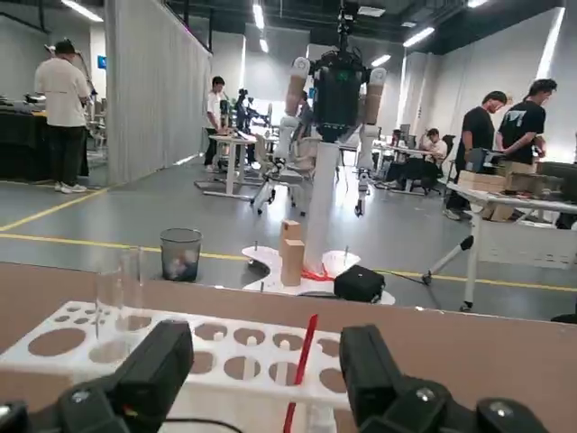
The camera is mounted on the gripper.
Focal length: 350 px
Operator: What's the z-distance of point (276,298) from the camera?
A) 0.9 m
B) 0.5 m
Robot: B
Operator: Give the depth of point (245,419) relative to the camera.
A) 0.1 m
B) 0.2 m
Robot: B
Operator: From where this photo was taken, how far away is point (366,228)?
A) 0.8 m
B) 3.8 m
C) 1.8 m
D) 0.4 m
Robot: B
Operator: Identify the one closer to the camera: point (406,237) or point (529,273).
A) point (529,273)
B) point (406,237)
Robot: A
Operator: What is the distance between the camera and point (50,163)?
A) 4.1 m
B) 2.1 m
C) 8.1 m
Robot: A
